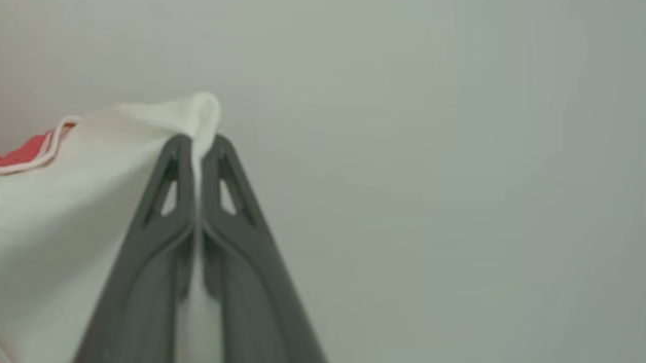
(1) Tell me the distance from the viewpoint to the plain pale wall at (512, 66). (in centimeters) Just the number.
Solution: 30.2
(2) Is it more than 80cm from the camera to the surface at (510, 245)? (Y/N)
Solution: N.
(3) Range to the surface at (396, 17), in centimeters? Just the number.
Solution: 28.4
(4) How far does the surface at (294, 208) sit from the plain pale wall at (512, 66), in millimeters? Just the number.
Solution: 154
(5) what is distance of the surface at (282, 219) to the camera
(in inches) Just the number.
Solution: 13.9
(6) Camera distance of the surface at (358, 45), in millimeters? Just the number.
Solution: 291
